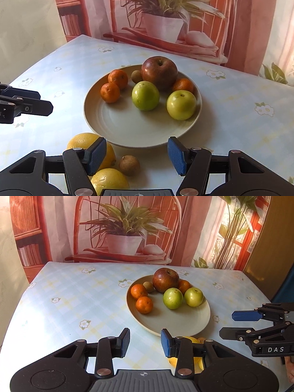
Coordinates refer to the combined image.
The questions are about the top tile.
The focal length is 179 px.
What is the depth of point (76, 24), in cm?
70.1
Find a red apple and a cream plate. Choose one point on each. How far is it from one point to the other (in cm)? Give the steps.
Red apple: at (159, 72), depth ≈ 29.7 cm
Cream plate: at (126, 123), depth ≈ 28.5 cm
Gap in the image plane ≈ 9.9 cm
Depth gap = 29.7 - 28.5 = 1.2 cm
Total distance = √(gap in the image plane² + depth gap²) = √(9.9² + 1.2²) = 10.0 cm
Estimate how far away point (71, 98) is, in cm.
35.0
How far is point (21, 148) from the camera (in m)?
0.262
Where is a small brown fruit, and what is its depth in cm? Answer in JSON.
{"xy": [136, 75], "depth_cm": 34.4}
